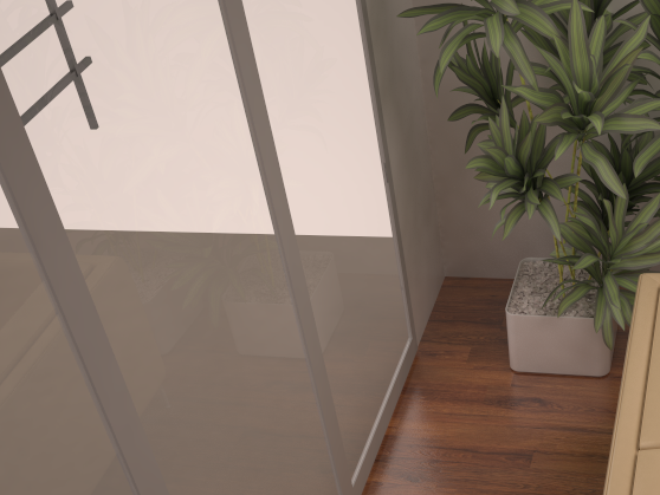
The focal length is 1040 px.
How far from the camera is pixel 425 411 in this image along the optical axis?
4312 mm

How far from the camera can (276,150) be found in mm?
3111

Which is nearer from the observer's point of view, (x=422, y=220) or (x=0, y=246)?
(x=0, y=246)

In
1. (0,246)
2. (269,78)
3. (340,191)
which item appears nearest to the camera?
(0,246)

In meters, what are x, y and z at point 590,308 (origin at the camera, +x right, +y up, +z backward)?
(1.06, -0.25, -4.23)

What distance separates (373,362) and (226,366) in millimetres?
1312

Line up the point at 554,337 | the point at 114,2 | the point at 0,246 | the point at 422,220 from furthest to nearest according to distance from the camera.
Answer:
the point at 422,220
the point at 554,337
the point at 114,2
the point at 0,246

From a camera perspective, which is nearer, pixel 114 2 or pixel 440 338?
pixel 114 2

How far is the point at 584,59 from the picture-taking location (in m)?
3.46

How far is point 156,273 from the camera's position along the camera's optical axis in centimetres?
247

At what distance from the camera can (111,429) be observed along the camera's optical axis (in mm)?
2274

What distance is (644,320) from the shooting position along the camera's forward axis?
330 centimetres

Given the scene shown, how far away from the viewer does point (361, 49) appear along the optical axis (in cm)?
384

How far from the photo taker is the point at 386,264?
4.18 m

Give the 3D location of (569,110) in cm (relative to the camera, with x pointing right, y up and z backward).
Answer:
(80, 45, -358)

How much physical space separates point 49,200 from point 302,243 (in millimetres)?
1337

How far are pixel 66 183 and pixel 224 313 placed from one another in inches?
30.2

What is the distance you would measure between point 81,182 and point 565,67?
1.86 m

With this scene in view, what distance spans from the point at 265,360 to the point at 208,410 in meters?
0.38

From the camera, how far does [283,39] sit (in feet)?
10.4

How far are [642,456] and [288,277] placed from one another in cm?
118

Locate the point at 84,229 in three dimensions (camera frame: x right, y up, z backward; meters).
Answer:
(-0.50, 0.03, -2.20)

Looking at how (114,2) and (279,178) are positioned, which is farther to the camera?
(279,178)
